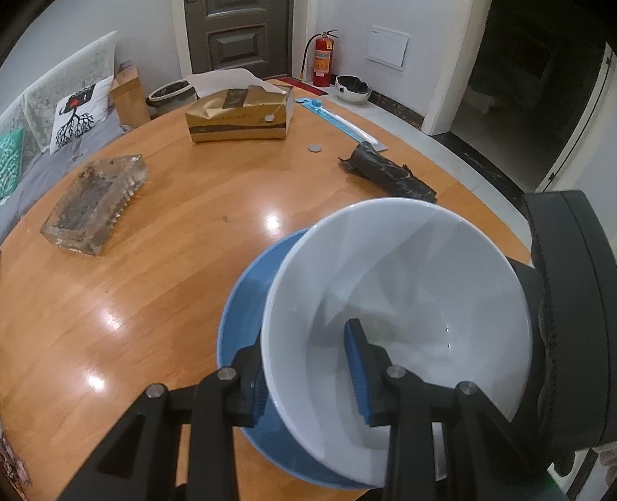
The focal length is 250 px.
- How far is point (242, 249) from me, looking through this camera? Use cm. Tell me briefly.
- That's 23.7 cm.
- How far off is point (482, 158) from whoever took this picture? Use cm. Tell me briefly.
- Roughly 126.3 cm.
- Is point (403, 305) set back farther from the camera than point (495, 218)?
- No
- Given point (317, 356) and point (403, 84), return the one closer to the camera. Tell me briefly.
- Closer: point (317, 356)
